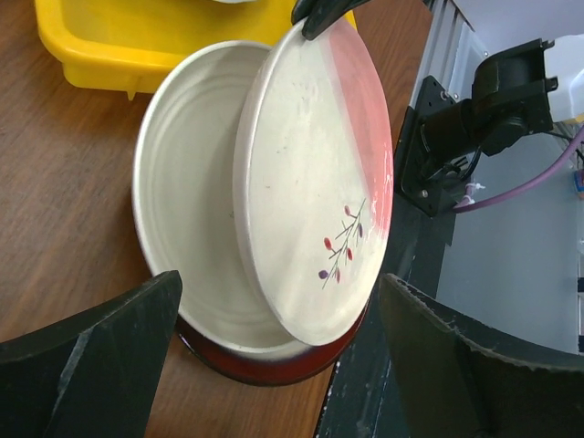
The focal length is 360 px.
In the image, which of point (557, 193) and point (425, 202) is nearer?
point (425, 202)

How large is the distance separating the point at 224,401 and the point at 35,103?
237 mm

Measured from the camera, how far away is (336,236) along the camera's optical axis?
0.777 feet

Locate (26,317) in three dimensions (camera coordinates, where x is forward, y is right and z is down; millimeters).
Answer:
(202, -156, 55)

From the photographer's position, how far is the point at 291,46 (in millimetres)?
183

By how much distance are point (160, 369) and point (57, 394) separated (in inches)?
2.22

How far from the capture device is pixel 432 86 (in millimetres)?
489

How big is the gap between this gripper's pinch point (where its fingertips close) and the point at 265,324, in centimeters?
8.0

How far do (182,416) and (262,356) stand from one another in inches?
2.68

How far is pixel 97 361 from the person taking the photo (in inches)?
3.36

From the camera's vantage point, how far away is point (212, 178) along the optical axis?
206 mm

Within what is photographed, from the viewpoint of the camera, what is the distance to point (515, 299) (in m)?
0.517

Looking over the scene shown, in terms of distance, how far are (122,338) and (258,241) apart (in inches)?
3.30

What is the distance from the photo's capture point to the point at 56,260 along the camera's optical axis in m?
0.214

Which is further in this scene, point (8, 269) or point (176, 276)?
point (8, 269)

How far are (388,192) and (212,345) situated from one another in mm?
176

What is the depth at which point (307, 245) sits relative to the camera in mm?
213

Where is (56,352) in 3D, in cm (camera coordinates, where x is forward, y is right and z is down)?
(7.1, -4.9, 2.6)

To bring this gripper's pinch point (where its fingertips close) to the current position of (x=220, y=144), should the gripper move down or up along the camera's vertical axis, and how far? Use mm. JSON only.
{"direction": "up", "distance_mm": 71}

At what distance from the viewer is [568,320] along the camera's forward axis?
0.609 metres

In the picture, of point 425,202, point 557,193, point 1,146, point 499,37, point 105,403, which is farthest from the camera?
point 557,193

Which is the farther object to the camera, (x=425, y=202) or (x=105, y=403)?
(x=425, y=202)

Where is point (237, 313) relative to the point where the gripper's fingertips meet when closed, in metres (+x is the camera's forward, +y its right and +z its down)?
(0.060, -0.027, 0.029)

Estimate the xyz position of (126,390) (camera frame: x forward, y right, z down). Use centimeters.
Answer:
(10.0, -4.9, 4.8)

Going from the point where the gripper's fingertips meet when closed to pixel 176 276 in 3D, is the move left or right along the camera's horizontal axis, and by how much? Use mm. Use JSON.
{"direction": "left", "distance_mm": 41}

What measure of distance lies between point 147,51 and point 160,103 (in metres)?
0.049

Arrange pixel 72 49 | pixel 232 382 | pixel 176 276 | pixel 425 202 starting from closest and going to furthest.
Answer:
pixel 176 276 → pixel 72 49 → pixel 232 382 → pixel 425 202
